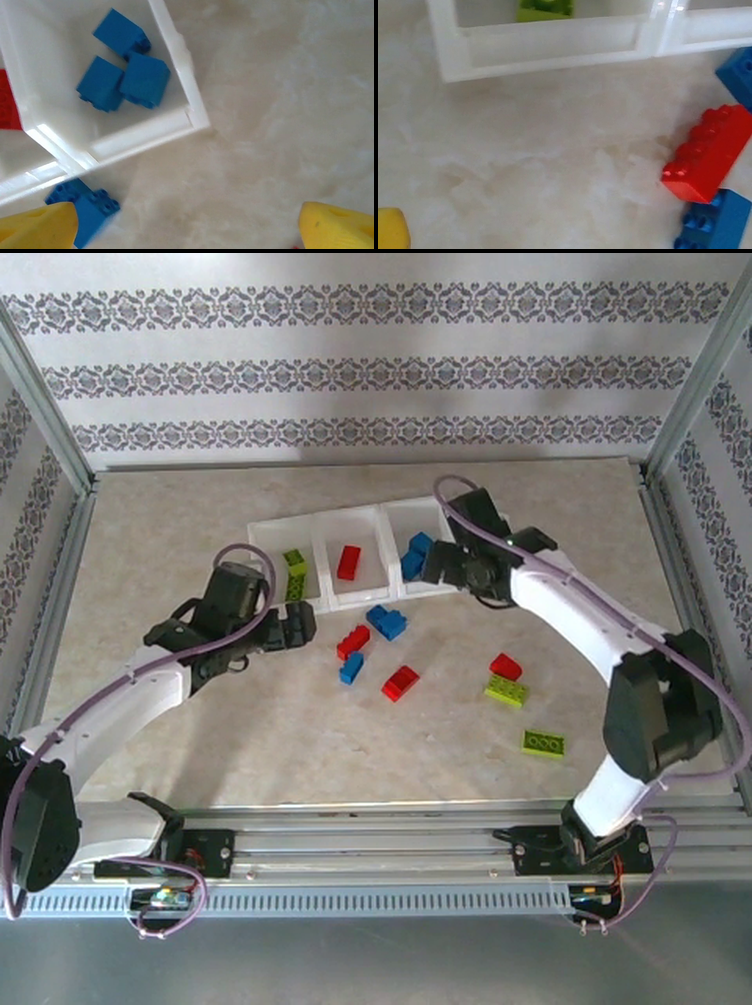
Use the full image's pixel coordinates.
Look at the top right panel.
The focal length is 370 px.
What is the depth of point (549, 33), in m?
0.188
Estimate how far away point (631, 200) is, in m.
0.230
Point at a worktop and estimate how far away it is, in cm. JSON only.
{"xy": [482, 176], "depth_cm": 20.7}
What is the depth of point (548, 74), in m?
0.229
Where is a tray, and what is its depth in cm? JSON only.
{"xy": [548, 45], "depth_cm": 19.1}
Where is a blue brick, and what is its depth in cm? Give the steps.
Location: (713, 232)
Edge pixels: (683, 220), (741, 239)
Apparent span = √((741 − 683)² + (239 − 220)²) = 61 px
True span ≈ 3.4 cm
Depth = focal length × true span / apparent span = 370 × 3.4 / 61 = 20.6 cm
